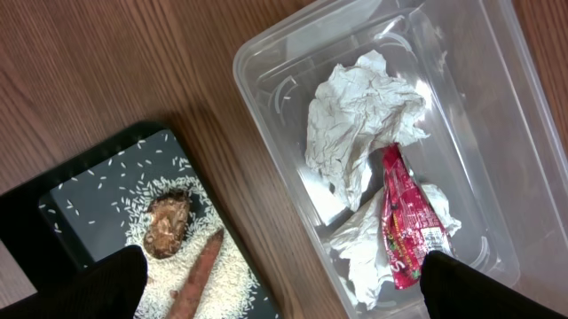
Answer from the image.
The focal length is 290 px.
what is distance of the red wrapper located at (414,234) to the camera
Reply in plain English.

Maybe 27.1 centimeters.

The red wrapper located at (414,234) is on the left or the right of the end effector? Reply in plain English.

My answer: right.

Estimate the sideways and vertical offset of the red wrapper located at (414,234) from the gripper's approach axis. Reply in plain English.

Go 12.3 centimeters right and 11.0 centimeters down.

